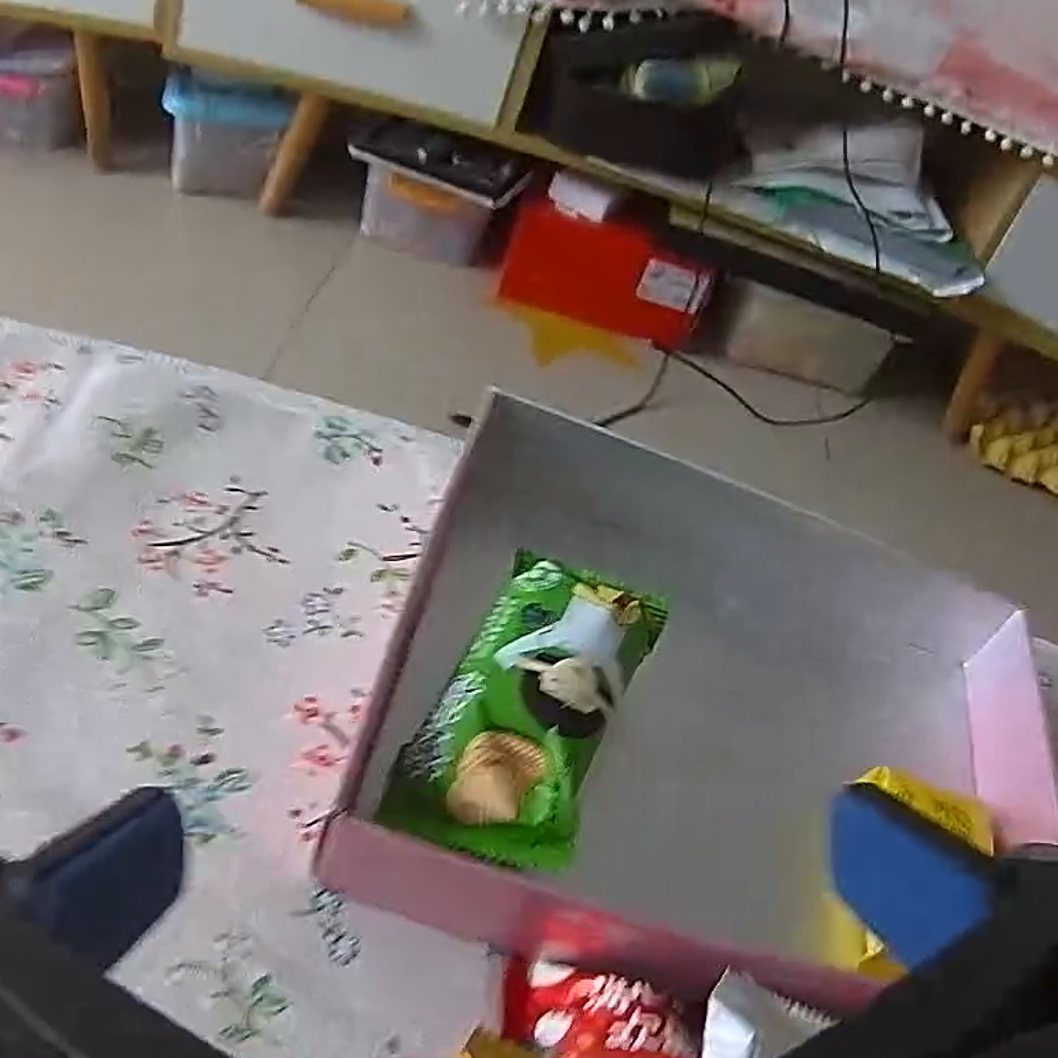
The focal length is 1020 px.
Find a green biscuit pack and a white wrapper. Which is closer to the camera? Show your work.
Green biscuit pack: at (529, 708), depth ≈ 28.7 cm
White wrapper: at (741, 1031), depth ≈ 24.1 cm
Compare the depths: 24.1 < 28.7
Closer to the camera: white wrapper
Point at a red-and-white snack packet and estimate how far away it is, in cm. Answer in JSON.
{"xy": [602, 1016], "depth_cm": 25.3}
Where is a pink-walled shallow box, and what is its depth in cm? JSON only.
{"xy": [440, 867], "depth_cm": 25.2}
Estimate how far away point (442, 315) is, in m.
1.047
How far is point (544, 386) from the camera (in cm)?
101.2
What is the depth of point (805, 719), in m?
0.376
